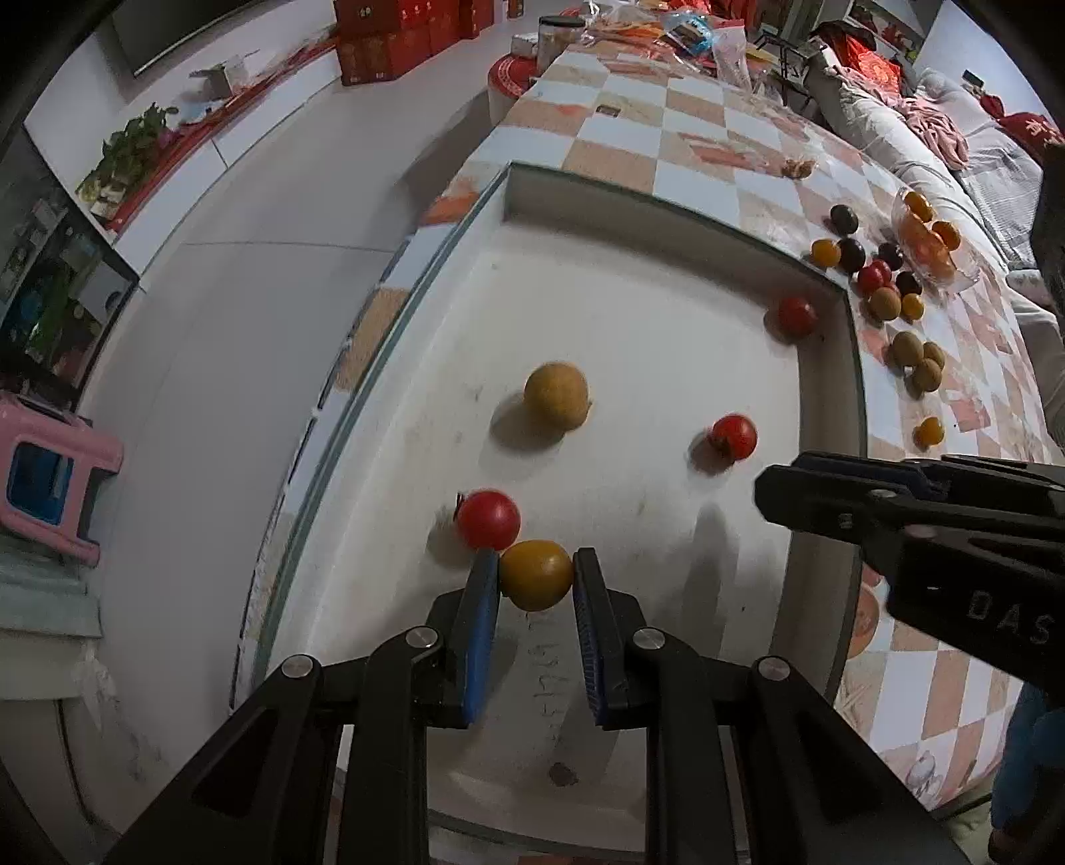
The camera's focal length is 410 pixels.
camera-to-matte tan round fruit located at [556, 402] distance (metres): 0.150
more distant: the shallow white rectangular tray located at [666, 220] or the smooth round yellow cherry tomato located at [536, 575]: shallow white rectangular tray
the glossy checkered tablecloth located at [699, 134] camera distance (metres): 0.274
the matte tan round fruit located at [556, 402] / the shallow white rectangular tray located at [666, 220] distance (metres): 0.136
